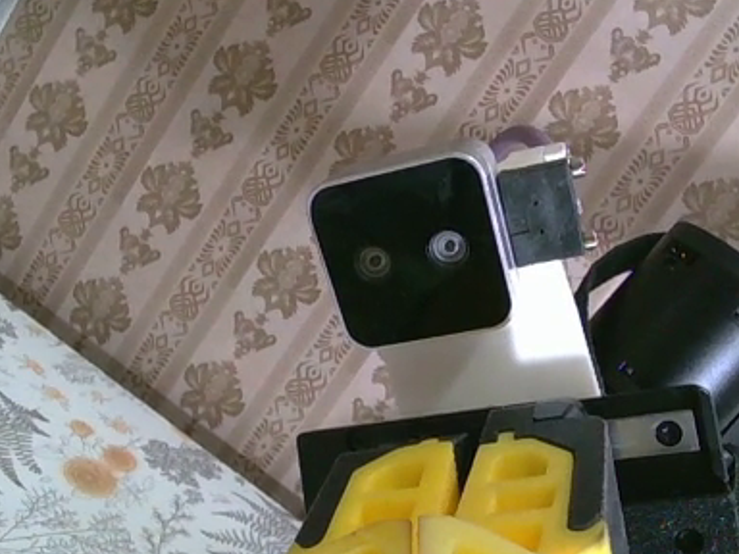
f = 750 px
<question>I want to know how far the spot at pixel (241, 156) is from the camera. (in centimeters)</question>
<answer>~71.4 cm</answer>
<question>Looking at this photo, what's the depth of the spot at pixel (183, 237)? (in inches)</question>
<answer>~28.8 in</answer>
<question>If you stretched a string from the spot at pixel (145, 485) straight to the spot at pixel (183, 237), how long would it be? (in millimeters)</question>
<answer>~249 mm</answer>
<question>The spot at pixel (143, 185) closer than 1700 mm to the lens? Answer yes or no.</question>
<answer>yes</answer>
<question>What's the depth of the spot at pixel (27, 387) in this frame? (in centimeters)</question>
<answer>~60.7 cm</answer>
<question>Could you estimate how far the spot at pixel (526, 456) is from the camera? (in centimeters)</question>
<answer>~14.0 cm</answer>
